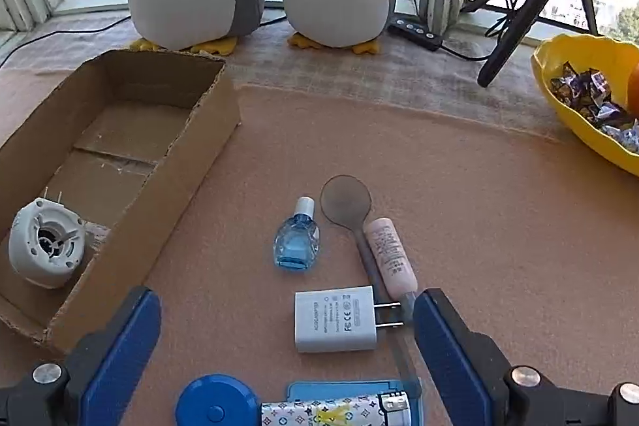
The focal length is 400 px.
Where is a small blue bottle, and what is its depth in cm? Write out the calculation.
Position in the image: (296, 245)
Endpoints: (277, 233), (318, 233)
Size in pixels = 318 - 277 = 41 px
Physical size ≈ 2.8 cm
Distance from the camera = focal length × physical size / size in pixels = 400 × 2.8 / 41 = 27.3 cm
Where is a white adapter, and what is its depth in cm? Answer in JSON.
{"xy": [332, 319], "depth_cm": 21.9}
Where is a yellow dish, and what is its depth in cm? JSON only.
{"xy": [604, 54], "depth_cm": 33.3}
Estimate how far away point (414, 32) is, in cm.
42.8
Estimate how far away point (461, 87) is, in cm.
37.2
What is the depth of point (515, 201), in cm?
27.9
